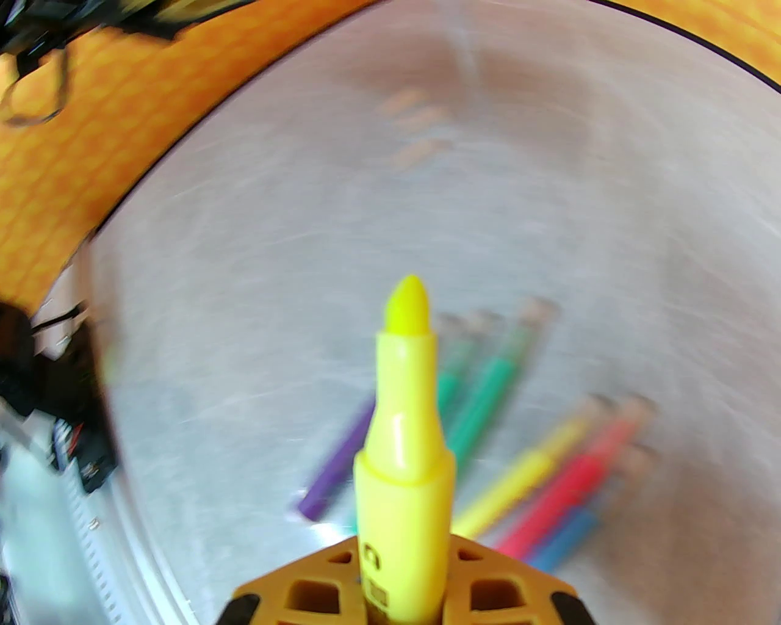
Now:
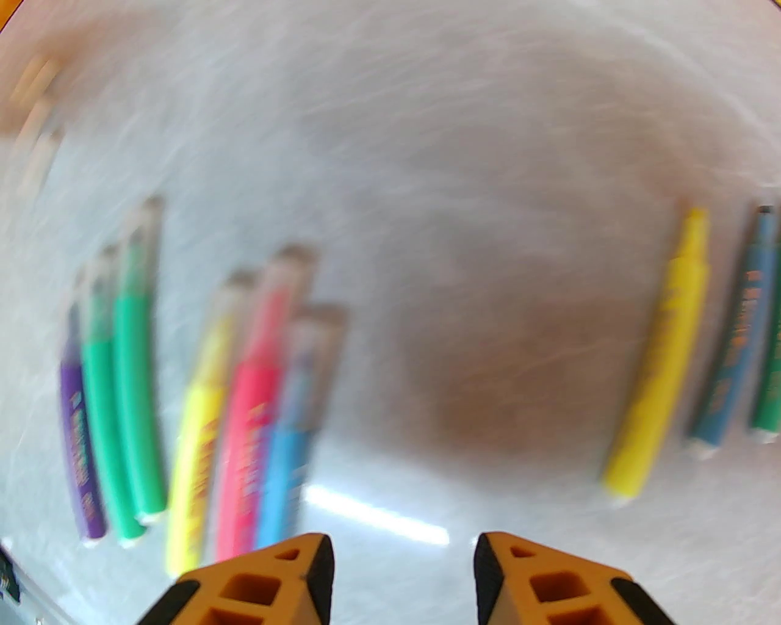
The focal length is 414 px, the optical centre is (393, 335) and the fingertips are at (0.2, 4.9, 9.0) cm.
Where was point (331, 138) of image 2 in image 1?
[682, 334]
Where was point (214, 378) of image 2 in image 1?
[555, 455]
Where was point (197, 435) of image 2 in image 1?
[513, 490]
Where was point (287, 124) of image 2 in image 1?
[656, 308]
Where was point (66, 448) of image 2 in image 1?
[341, 440]
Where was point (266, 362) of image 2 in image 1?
[603, 462]
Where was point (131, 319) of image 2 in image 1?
[500, 380]
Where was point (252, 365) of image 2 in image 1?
[593, 459]
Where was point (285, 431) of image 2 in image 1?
[586, 515]
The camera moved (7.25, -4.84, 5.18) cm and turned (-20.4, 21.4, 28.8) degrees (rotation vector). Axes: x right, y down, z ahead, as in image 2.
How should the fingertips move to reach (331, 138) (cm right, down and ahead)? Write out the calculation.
In image 1: (682, 334)
Lens distortion: too large to triangulate
Depth: about 14.0 cm
Right of the camera: about -2.3 cm
Down from the camera: about -7.4 cm
From the fingertips = (right, down, depth) - fingertips = (-2.3, -7.4, 14.0) - (0.2, 4.9, 9.0) = (-2.5, -12.3, 5.0) cm
Between the fingers? no
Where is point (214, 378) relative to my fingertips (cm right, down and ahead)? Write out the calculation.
In image 1: (555, 455)
Lens distortion: too large to triangulate
Depth: about 13.7 cm
Right of the camera: about -6.4 cm
Down from the camera: about 1.6 cm
From the fingertips = (right, down, depth) - fingertips = (-6.4, 1.6, 13.7) - (0.2, 4.9, 9.0) = (-6.6, -3.3, 4.7) cm
Between the fingers? no
